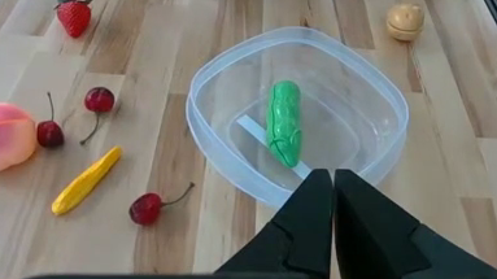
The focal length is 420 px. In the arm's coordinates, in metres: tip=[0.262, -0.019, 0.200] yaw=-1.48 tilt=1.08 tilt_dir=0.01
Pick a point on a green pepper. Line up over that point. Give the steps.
Green pepper: at (286, 121)
Where the gripper would land: below the picture
Error right in the picture ≈ 0.004 m
Error up in the picture ≈ 0.185 m
Picture right, in the arm's axes = (cos(yaw), sin(yaw)) = (cos(-1.48), sin(-1.48)) = (0.091, -0.996)
Picture up, in the arm's axes = (-sin(yaw), cos(yaw)) = (0.996, 0.091)
Move = error right · picture right + error up · picture up = 0.004 · (0.091, -0.996) + 0.185 · (0.996, 0.091) = (0.185, 0.013) m
New position = tip + move = (0.262, -0.019) + (0.185, 0.013) = (0.447, -0.006) m
Length of the move = √(0.185² + 0.013²) = 0.185 m
Already lined up (within 0.02 m)? 0.185 ≥ 0.02, so no
